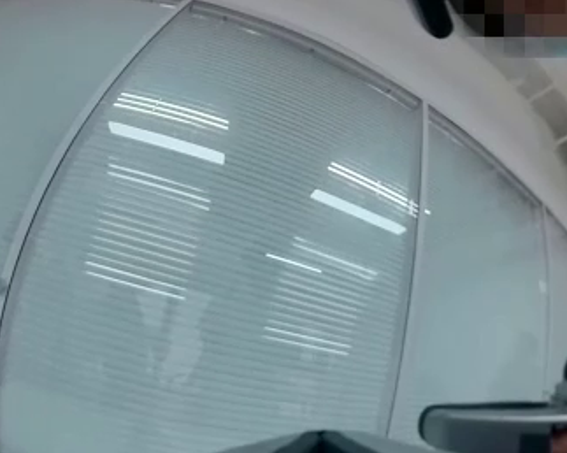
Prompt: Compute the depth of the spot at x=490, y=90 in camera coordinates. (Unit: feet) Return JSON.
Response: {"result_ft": 6.5}

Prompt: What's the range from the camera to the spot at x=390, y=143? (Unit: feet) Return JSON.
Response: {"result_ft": 4.0}

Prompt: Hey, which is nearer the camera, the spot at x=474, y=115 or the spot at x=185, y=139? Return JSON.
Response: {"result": "spot at x=185, y=139"}

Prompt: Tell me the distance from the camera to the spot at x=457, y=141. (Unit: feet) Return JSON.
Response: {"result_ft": 4.8}

